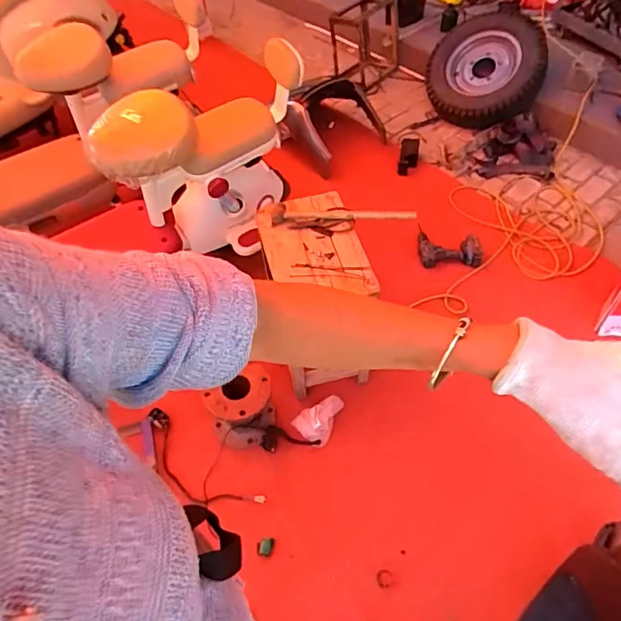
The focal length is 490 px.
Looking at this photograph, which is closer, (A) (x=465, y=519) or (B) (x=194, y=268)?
(B) (x=194, y=268)

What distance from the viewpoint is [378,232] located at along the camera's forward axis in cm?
205.7

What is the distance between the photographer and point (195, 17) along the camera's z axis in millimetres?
1882

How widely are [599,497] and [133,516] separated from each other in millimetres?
1274

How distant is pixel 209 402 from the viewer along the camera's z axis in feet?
4.425

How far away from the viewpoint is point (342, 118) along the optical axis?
104.87 inches

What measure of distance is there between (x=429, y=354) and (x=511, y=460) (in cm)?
114.3

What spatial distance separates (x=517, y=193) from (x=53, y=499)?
2.280 meters

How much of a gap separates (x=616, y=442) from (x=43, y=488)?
0.295m

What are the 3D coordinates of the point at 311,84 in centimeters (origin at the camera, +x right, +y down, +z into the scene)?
(0.5, -110.5, 240.1)

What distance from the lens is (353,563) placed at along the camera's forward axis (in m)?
1.265

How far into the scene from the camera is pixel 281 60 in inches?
58.71

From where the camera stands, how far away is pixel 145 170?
1306mm

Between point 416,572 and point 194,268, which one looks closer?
point 194,268

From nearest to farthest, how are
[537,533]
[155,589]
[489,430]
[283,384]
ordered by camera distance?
[155,589] → [537,533] → [489,430] → [283,384]

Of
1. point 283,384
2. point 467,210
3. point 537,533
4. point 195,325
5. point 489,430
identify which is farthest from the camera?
point 467,210

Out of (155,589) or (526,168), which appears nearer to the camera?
(155,589)

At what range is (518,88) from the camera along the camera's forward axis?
7.480ft

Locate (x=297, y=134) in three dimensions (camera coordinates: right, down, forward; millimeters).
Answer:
(-62, -829, 2312)

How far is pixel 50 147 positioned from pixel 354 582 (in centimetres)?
211.4

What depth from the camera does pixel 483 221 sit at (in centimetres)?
207.8

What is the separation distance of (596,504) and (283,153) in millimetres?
1829

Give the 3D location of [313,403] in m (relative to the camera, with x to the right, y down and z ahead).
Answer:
(0.010, 0.297, 1.566)
